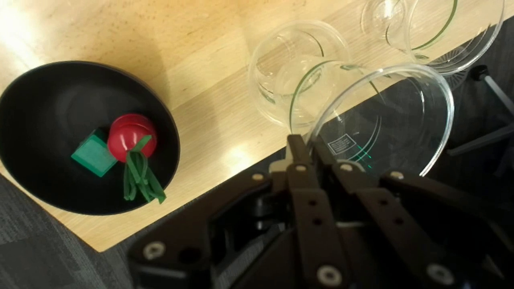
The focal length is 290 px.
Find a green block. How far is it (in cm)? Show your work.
Pixel: (91, 155)
Edges: (83, 141), (110, 168)
Size in pixels = √((110 - 83)² + (168 - 141)²) = 38 px
Actual size ≈ 4.3 cm
Distance = focal length · actual size / size in pixels = 290 · 4.3 / 38 = 32.8 cm
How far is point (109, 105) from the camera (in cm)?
35.4
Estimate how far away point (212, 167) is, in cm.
41.0
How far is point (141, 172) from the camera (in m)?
0.309
